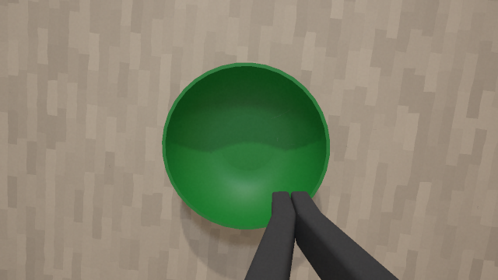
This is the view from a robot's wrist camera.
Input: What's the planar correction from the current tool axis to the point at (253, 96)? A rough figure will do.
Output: left by 0.02 m, up by 0.05 m
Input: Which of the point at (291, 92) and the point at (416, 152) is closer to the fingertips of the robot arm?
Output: the point at (291, 92)
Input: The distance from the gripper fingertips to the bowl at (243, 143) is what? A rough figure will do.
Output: roughly 0.13 m
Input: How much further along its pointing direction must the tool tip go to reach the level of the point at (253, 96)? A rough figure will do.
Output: roughly 0.13 m
